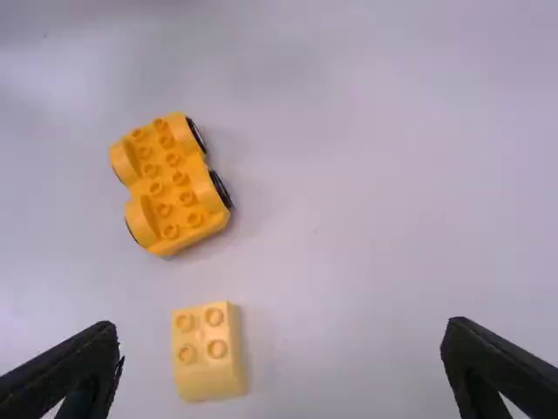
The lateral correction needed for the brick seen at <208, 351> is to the left.
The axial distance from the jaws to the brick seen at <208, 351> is 5 cm.
